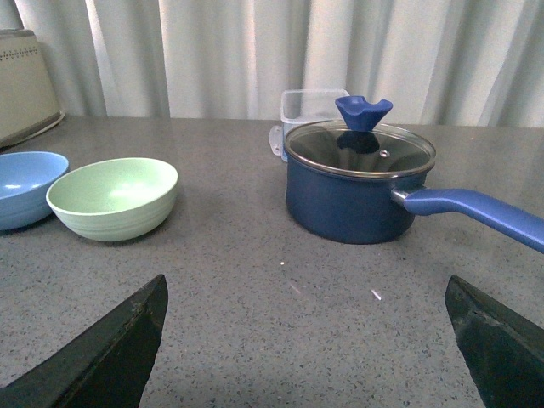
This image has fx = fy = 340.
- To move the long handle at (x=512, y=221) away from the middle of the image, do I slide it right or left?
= right
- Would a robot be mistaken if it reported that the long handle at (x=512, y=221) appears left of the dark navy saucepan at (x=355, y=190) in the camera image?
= yes
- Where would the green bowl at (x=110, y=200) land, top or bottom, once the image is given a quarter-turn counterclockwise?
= bottom
